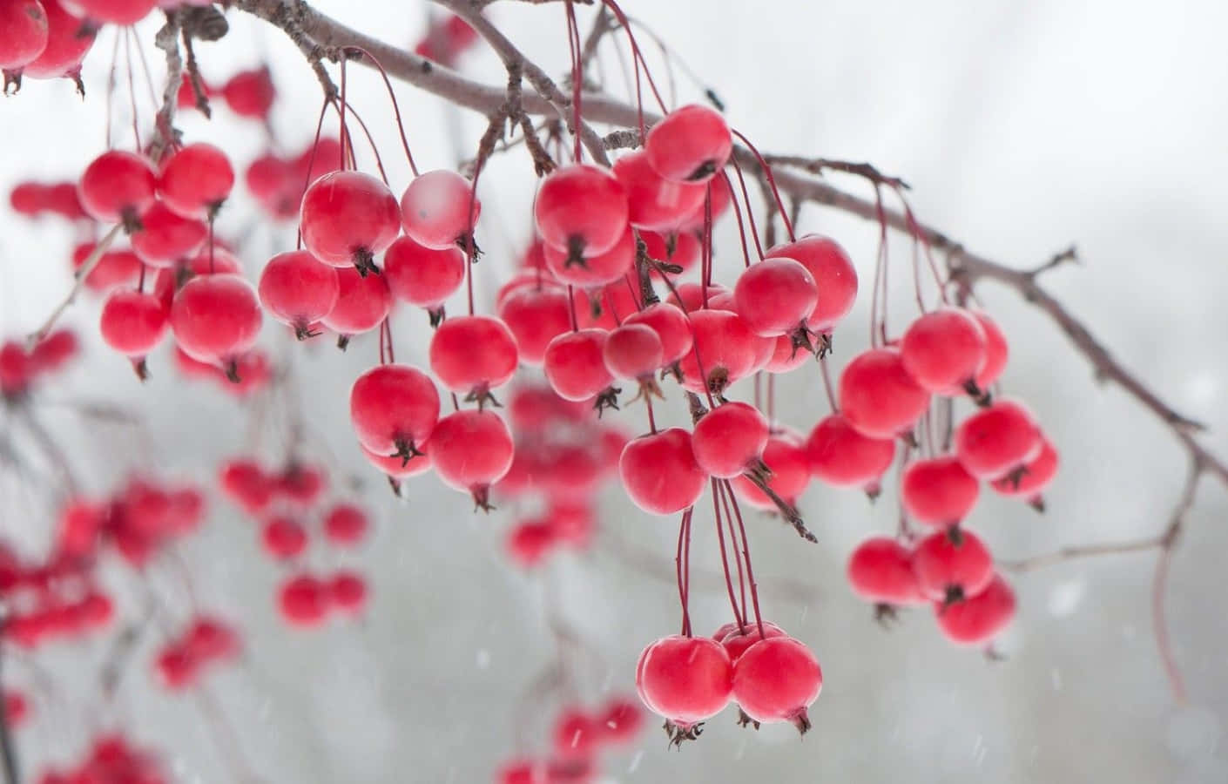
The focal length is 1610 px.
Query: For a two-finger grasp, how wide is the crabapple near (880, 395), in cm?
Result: 1.2
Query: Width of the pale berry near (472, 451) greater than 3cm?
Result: No.
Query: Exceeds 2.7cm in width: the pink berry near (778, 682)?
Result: No.
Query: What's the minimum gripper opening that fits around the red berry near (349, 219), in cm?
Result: 1.1
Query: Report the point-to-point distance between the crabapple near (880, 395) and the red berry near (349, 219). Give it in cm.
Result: 8.2
